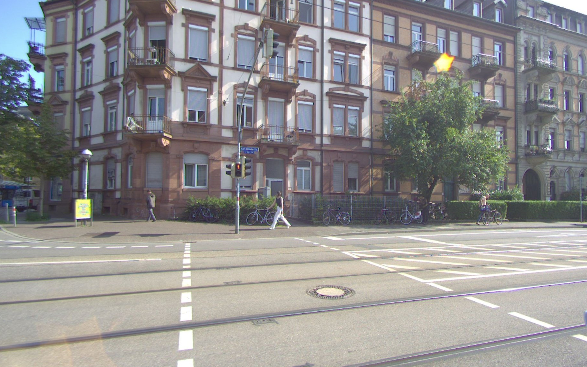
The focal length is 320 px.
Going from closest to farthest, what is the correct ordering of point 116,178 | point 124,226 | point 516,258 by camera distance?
point 516,258
point 124,226
point 116,178

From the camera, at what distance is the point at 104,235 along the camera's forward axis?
1156cm

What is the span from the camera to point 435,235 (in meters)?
11.8

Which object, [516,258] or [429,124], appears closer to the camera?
[516,258]

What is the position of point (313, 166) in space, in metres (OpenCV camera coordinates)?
(1.38, -1.12, 21.46)

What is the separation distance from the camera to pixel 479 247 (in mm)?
9199

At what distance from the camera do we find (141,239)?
35.8 feet

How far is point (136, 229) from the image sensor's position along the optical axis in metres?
12.8

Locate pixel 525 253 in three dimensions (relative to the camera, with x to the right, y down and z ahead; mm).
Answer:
(5989, 1755, 8209)

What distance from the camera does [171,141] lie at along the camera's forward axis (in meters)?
18.2

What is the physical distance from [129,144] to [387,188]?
58.0 ft

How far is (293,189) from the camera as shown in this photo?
68.4 ft

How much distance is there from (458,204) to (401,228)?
6.63 metres

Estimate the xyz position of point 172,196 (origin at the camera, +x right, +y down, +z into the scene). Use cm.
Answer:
(-694, 69, 1816)

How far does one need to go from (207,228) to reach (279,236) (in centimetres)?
382

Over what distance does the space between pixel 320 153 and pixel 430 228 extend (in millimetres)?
9206

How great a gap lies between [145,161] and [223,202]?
5523mm

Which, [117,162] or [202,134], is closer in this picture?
[202,134]

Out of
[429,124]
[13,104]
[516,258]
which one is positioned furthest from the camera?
[13,104]

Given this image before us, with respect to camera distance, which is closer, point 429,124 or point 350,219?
point 350,219

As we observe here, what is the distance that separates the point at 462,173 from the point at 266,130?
11828 millimetres

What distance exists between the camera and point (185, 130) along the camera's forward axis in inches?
727

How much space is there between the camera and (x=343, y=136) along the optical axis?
22.1 meters
